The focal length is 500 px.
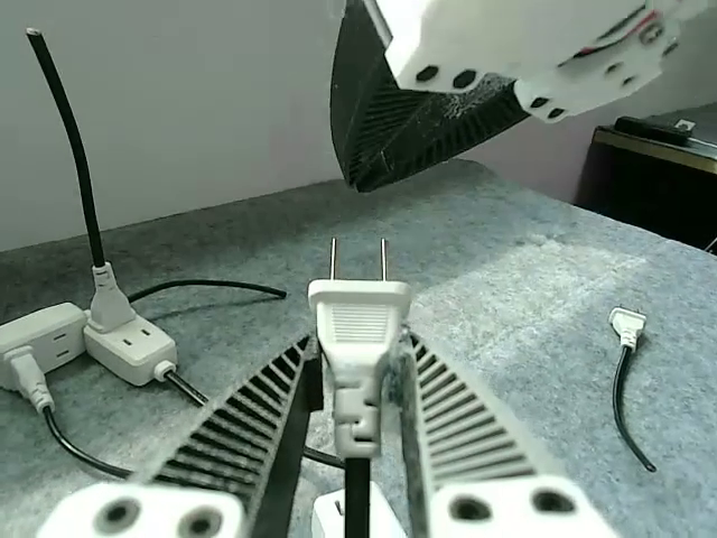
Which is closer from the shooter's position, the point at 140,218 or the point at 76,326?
the point at 76,326

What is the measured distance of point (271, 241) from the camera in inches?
17.93

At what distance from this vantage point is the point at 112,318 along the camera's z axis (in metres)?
0.291

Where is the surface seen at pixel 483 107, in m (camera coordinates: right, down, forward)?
(0.040, -0.052, 0.163)

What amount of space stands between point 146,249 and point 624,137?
0.979 metres

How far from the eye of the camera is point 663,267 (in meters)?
0.487

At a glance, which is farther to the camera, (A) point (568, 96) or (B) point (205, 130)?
(B) point (205, 130)

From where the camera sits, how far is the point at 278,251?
0.439 m

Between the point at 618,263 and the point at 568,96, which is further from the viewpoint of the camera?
the point at 618,263

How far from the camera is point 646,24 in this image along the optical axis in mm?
118

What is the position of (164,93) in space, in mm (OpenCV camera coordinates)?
(-166, -150, 432)

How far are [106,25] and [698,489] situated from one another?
0.483 metres

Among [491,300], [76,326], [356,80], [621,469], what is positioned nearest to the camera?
[356,80]

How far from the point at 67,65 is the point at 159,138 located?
8.8cm

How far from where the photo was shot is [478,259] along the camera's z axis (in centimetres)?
46.4

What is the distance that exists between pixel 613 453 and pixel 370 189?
0.685ft

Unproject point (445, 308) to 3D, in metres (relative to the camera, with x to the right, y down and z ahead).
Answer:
(0.065, 0.030, 0.384)

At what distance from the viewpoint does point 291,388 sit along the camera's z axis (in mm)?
107

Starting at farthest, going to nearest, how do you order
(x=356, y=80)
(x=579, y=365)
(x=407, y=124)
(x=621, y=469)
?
(x=579, y=365) > (x=621, y=469) > (x=407, y=124) > (x=356, y=80)

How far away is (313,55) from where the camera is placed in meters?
0.518

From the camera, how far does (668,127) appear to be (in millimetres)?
1007

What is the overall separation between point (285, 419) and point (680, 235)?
51.48 inches

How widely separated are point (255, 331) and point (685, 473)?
0.851 feet
